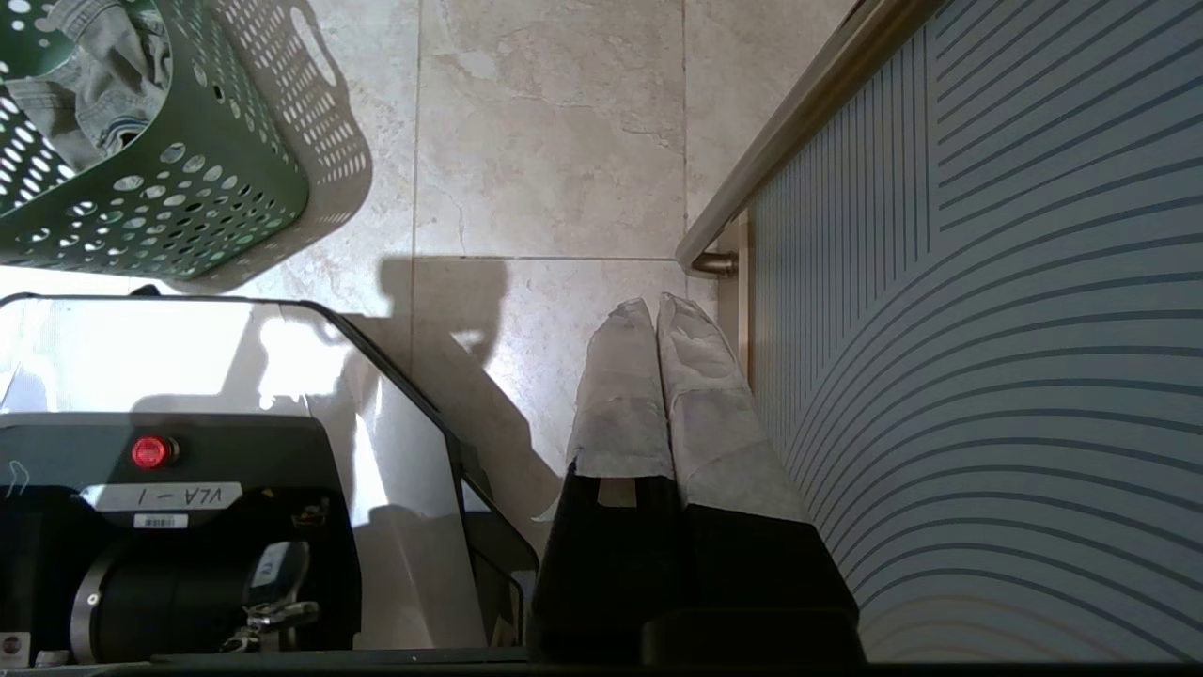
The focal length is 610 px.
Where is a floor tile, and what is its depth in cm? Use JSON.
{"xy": [553, 78], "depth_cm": 74.4}
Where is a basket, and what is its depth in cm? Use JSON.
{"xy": [156, 214], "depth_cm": 51.3}
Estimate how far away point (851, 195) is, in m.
0.40
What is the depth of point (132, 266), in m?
0.58
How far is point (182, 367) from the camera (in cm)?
46.5
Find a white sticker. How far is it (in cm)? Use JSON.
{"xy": [173, 495], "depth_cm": 46.3}
